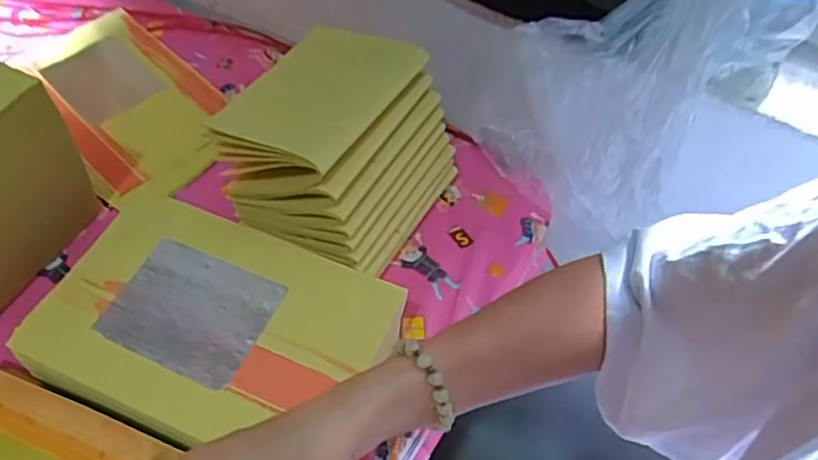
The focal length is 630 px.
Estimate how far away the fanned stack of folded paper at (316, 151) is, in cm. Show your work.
Endpoints: (337, 28), (337, 264)
True size ≈ 19.9 cm
Size in the image = 264 − 28 = 236 px
Depth = focal length × true size ÷ size in the image = 630 × 19.9 ÷ 236 = 53.1 cm
